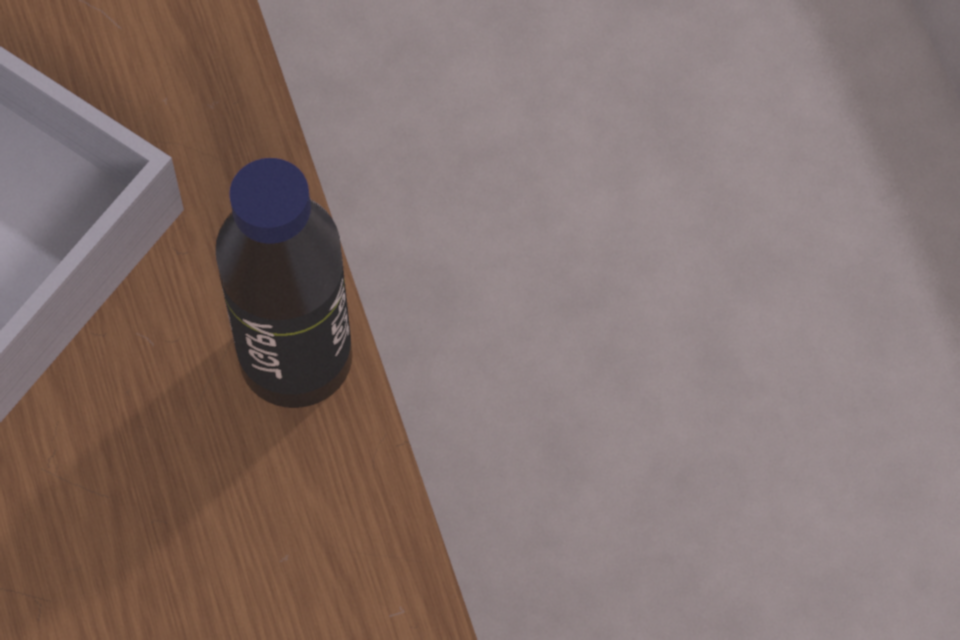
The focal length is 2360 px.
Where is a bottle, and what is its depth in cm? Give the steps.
Location: (284, 286)
Edge pixels: (223, 290), (343, 275)
Apparent size = √((343 - 223)² + (290 - 275)²) = 121 px
True size ≈ 4.8 cm
Distance = focal length · true size / apparent size = 2360 · 4.8 / 121 = 93.6 cm
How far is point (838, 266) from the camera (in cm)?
202.6
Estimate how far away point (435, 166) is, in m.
2.066
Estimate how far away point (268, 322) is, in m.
0.939
